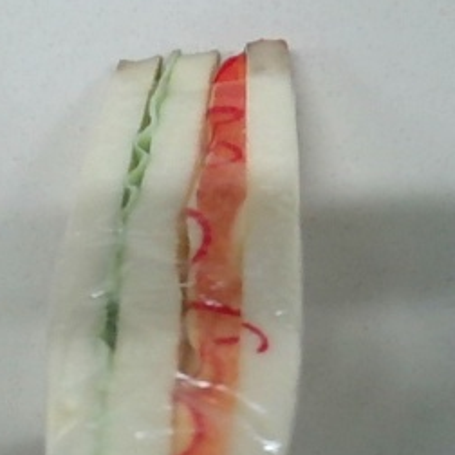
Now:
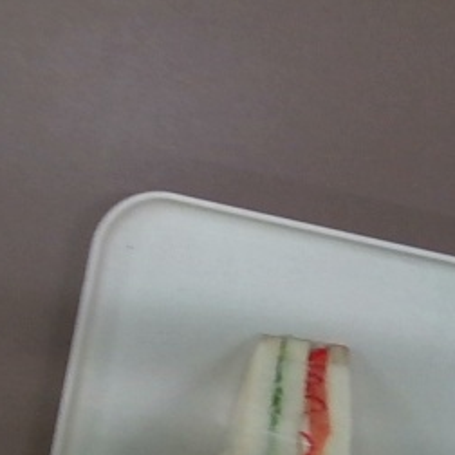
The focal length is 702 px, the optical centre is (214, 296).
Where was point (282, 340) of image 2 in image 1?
[158, 63]
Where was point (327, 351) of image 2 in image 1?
[246, 57]
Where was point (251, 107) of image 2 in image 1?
out of view
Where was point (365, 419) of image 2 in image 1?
[359, 186]
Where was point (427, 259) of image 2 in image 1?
out of view
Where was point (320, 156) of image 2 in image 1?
out of view
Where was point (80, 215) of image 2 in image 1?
out of view
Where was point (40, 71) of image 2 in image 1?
out of view
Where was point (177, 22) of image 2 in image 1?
out of view
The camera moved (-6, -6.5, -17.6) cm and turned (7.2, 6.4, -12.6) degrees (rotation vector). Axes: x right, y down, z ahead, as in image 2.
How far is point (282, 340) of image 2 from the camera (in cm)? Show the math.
Same point in image 1: (158, 63)
Lens distortion: small
Corrected for the turn = (158, 63) rotated by (-7.2, -6.4, 12.6) degrees = (124, 140)
Disparity in y = 140 - 340 = -200 px
Pixels from centre = 140 - 296 = -156 px
Depth = (focal length × move down - pixels from centre × move ahead) / disparity = (702 × (-6.5) - (-156) × (-17.6)) / (-200) = (-4563 - 2745.6) / (-200) = -7308.6 / (-200) = 36.5 cm
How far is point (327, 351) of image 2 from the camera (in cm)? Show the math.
Same point in image 1: (246, 57)
Lens distortion: small
Corrected for the turn = (246, 57) rotated by (-7.2, -6.4, 12.6) degrees = (208, 155)
Disparity in y = 155 - 351 = -196 px
Pixels from centre = 155 - 296 = -141 px
Depth = (focal length × move down - pixels from centre × move ahead) / disparity = (702 × (-6.5) - (-141) × (-17.6)) / (-196) = (-4563 - 2481.6) / (-196) = -7044.6 / (-196) = 35.9 cm
